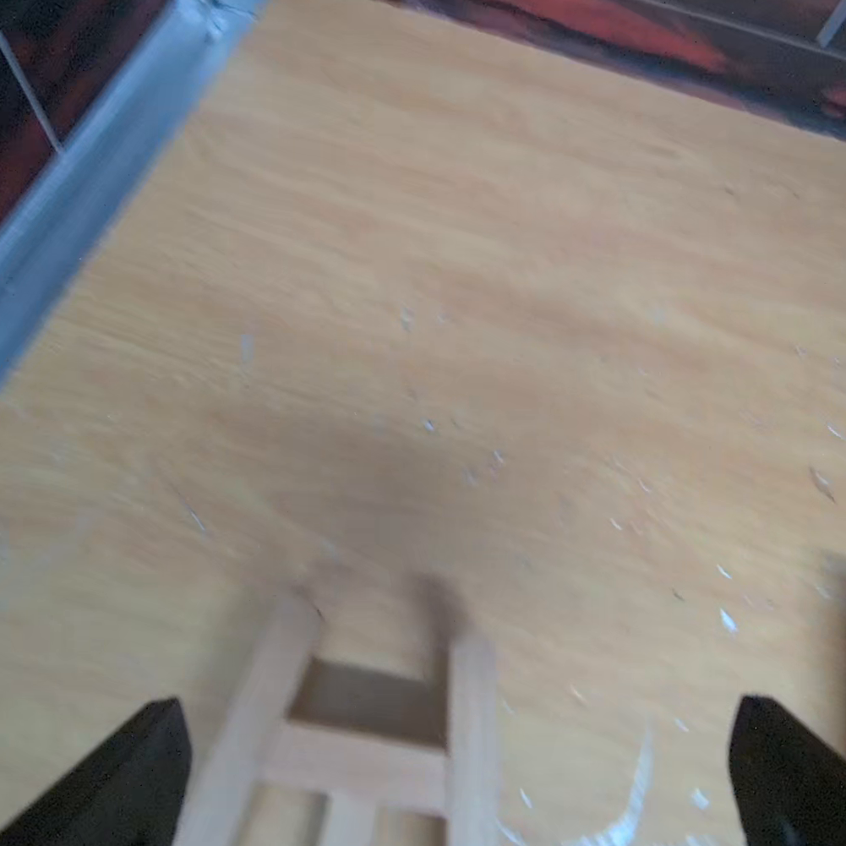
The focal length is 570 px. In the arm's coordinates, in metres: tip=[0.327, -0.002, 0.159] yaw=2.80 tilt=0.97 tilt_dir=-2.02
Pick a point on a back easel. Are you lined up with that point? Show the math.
Back easel: at (369, 773)
Where the gripper would land if lowered vertically: (398, 733)
Gap right in the picture ≈ -0.010 m
Gap up in the picture ≈ -0.011 m
Picture right, in the arm's axes = (cos(yaw), sin(yaw)) = (cos(2.80), sin(2.80)) = (-0.942, 0.335)
Picture up, in the arm's axes = (-sin(yaw), cos(yaw)) = (-0.335, -0.942)
Move = gap right × picture right + gap up × picture up = -0.010 × (-0.942, 0.335) + (-0.011) × (-0.335, -0.942) = (0.013, 0.007) m
Goal = tip + move = (0.327, -0.002) + (0.013, 0.007) = (0.340, 0.005) m
Distance to move = √(0.013² + 0.007²) = 0.015 m
Lined up (within 0.02 m)? 0.015 < 0.02, so yes
